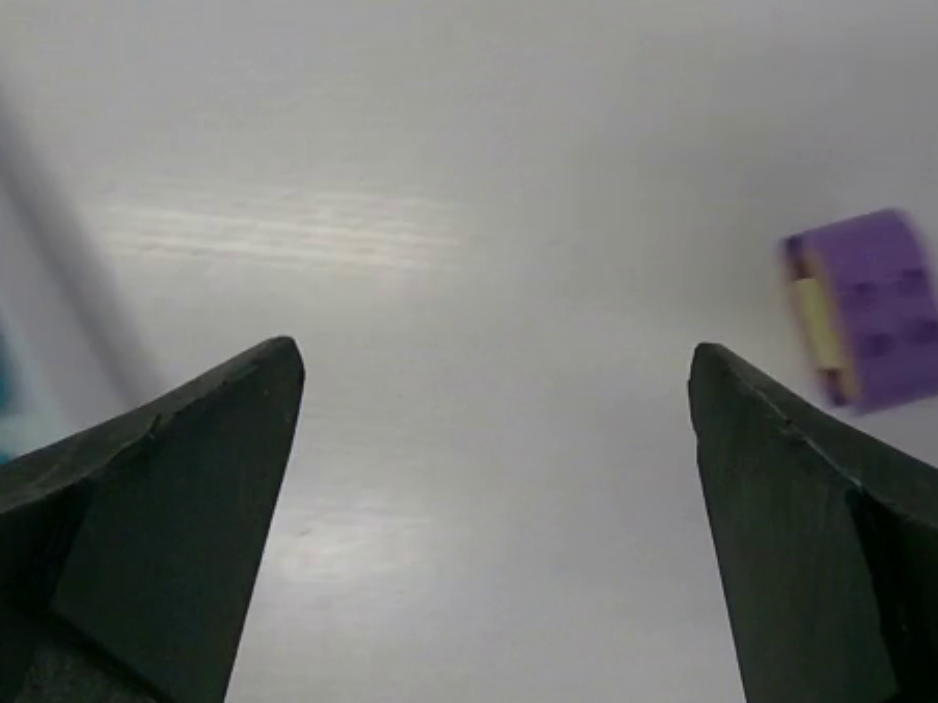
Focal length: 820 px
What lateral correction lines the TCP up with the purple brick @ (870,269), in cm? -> right by 11.3 cm
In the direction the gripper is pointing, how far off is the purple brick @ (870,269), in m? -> 0.078 m
